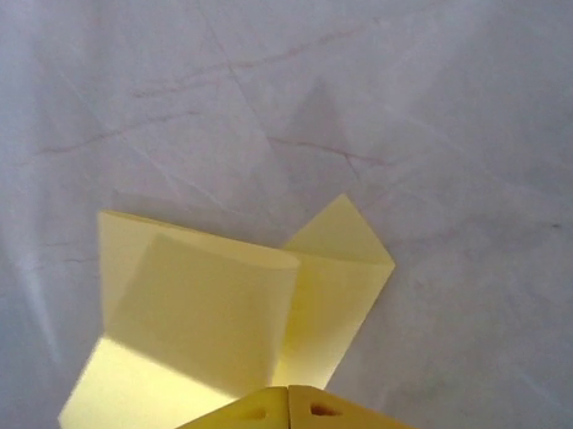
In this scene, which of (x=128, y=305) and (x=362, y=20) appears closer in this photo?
(x=362, y=20)

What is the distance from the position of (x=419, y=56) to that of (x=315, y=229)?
0.121 ft

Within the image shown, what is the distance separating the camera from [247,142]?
4.03 inches

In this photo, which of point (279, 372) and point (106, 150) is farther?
point (106, 150)

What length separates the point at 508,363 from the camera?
81mm

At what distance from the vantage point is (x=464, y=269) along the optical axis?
83mm

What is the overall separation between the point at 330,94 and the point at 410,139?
0.058ft

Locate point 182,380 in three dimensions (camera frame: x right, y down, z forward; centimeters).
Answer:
(-2.4, 3.8, 10.7)

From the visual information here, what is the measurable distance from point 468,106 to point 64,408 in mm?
137

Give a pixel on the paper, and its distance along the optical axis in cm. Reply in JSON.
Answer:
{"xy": [203, 307], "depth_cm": 10.2}

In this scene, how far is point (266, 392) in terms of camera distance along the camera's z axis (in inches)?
3.35

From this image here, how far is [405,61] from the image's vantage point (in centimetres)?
8.4

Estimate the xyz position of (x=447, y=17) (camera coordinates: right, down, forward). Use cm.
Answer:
(2.6, -3.2, 8.0)

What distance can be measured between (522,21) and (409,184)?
0.100ft

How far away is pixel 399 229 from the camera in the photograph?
0.088 metres

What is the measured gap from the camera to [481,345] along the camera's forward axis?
0.083m

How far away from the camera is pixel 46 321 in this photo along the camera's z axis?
0.487 feet

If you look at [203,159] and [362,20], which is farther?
[203,159]
